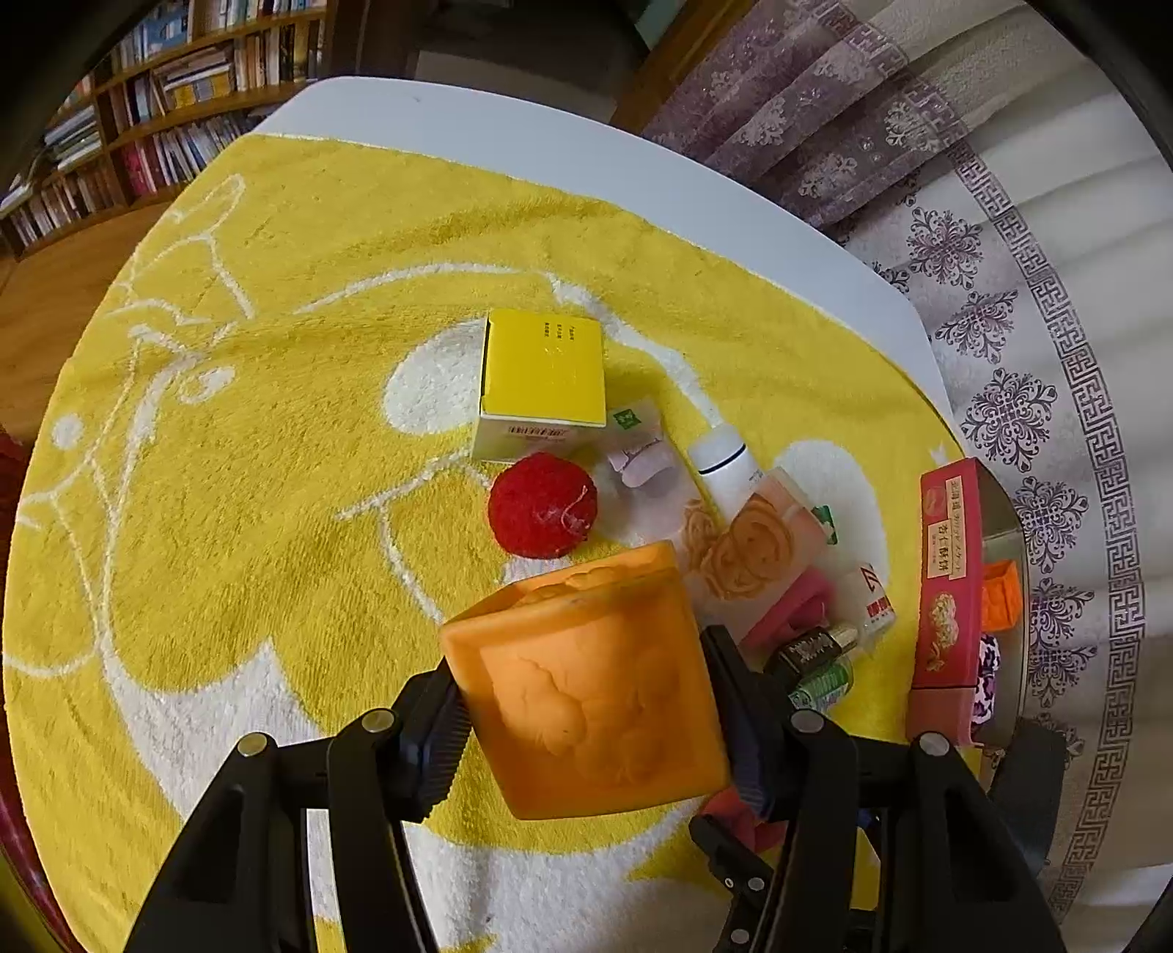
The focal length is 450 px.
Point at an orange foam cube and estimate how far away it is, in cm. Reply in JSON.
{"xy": [580, 673], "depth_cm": 8.4}
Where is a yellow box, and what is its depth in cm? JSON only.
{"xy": [543, 398], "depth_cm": 14.8}
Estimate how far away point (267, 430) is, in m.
0.154
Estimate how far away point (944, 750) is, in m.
0.056
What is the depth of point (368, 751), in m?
0.064
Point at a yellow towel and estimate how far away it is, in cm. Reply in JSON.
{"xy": [250, 531], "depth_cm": 14.2}
